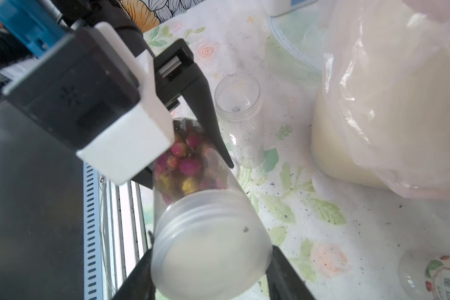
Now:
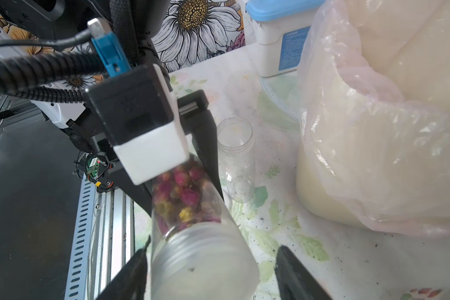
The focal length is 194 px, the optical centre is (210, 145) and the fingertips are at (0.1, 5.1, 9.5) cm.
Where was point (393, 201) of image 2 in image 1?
[448, 175]
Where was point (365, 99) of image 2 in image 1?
[441, 29]
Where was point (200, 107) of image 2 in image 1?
[184, 62]
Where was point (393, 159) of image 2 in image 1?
out of view
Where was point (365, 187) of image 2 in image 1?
[413, 157]
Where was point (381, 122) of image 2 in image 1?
out of view
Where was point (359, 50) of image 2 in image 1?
out of view
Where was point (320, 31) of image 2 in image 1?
out of view
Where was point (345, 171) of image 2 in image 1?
[386, 138]
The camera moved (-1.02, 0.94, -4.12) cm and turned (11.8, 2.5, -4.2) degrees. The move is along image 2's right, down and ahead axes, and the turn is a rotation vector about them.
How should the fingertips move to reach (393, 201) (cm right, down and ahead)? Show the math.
Same point in image 1: (448, 175)
Lens distortion: small
Without the rotation = (448, 175) rotated by (-11.8, -2.5, 4.2) degrees = (438, 233)
Shift in x = 438 − 393 = 45 px
Pixels from centre = 438 − 210 = 228 px
Depth = (focal length × move right − pixels from centre × move ahead) / shift = (194 × (-1.02) − 228 × (-4.12)) / 45 = (-197.88 − (-939.36)) / 45 = 741.48 / 45 = 16.5 cm
Right of the camera ≈ 15.6 cm
Down from the camera ≈ 4.4 cm
From the fingertips = (right, down, depth) − fingertips = (15.6, 4.4, 16.5) − (0.1, 5.1, 9.5) = (15.5, -0.7, 7.0) cm
Between the fingers? no
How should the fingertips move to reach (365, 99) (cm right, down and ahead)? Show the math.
Same point in image 1: (441, 29)
Lens distortion: small
Without the rotation = (441, 29) rotated by (-11.8, -2.5, 4.2) degrees = (410, 96)
Shift in x = 410 − 365 = 45 px
Pixels from centre = 410 − 210 = 200 px
Depth = (focal length × move right − pixels from centre × move ahead) / shift = (194 × (-1.02) − 200 × (-4.12)) / 45 = (-197.88 − (-824)) / 45 = 626.12 / 45 = 13.9 cm
Right of the camera ≈ 11.2 cm
Down from the camera ≈ -3.1 cm
From the fingertips = (right, down, depth) − fingertips = (11.2, -3.1, 13.9) − (0.1, 5.1, 9.5) = (11.1, -8.2, 4.4) cm
Between the fingers? no
